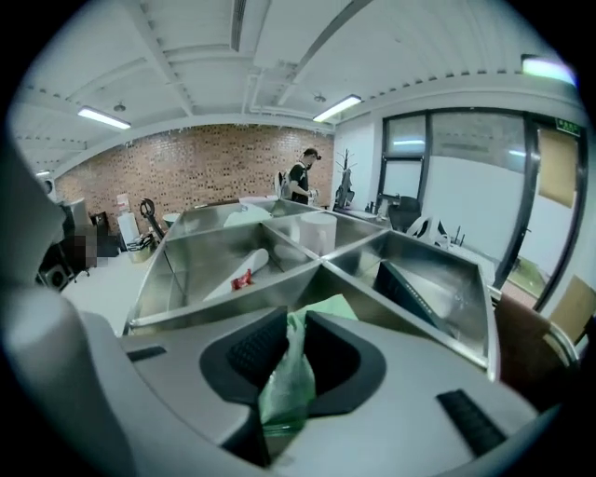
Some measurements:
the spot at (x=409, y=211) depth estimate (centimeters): 139
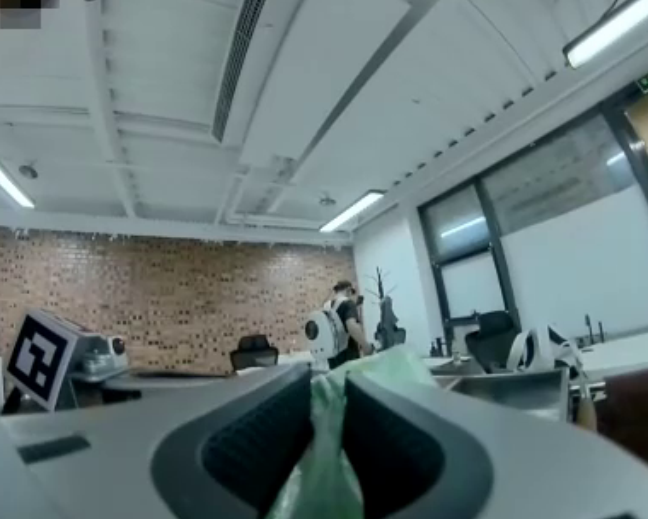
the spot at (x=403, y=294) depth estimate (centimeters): 354
